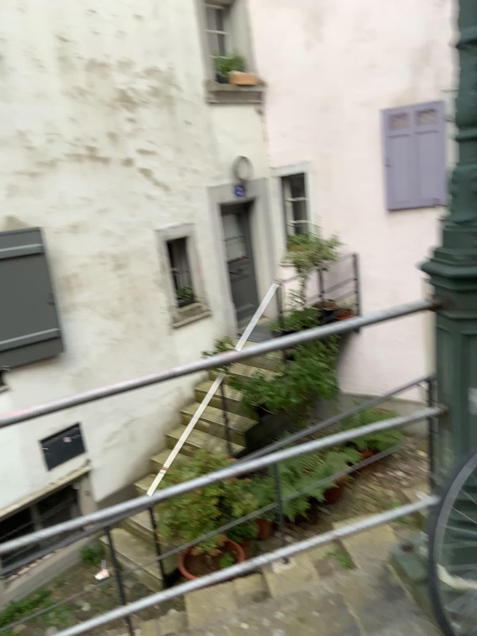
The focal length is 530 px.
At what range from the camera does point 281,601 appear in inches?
68.3

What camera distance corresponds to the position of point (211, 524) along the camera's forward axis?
420 centimetres

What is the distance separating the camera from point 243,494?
4496mm

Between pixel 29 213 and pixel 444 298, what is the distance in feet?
14.4

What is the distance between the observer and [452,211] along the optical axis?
1.34m

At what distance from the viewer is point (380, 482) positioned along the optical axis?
396cm

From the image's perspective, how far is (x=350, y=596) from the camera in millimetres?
1690

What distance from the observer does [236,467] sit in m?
1.63

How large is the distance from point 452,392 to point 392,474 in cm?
286

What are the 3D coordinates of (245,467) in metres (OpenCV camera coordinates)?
(0.02, 0.46, 1.59)

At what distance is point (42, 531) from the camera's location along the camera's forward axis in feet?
4.28

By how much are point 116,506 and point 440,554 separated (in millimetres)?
1011

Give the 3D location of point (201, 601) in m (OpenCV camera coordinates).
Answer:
(-0.24, 1.81, 3.35)

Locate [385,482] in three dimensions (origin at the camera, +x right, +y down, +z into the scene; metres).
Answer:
(1.08, 1.23, 3.92)

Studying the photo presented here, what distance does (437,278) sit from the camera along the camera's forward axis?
1354 millimetres
